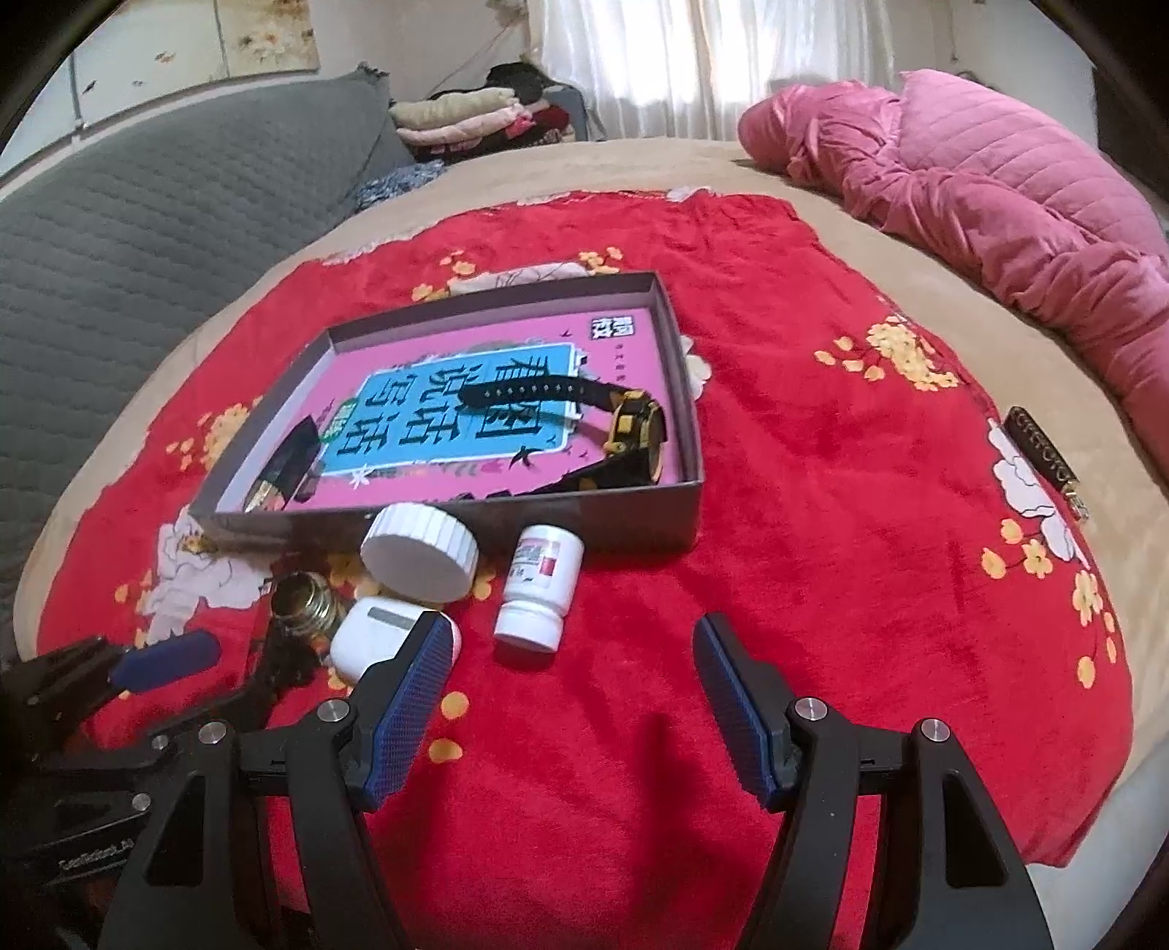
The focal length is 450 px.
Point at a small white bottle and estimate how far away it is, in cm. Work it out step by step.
Location: (546, 565)
Opposite edges: (522, 647), (556, 527)
Size in the image = √((556 - 522)² + (647 - 527)²) = 125 px
Real size ≈ 4.8 cm
Distance from the camera = focal length · real size / size in the image = 450 · 4.8 / 125 = 17.3 cm
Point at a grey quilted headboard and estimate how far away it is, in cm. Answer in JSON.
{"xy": [245, 206], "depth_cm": 67.7}
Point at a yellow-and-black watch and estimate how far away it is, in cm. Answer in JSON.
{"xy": [630, 463], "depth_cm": 17.8}
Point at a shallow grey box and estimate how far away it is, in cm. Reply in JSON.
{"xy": [659, 516], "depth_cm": 17.7}
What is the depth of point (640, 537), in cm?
18.8
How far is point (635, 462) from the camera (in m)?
0.178
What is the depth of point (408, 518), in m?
0.168
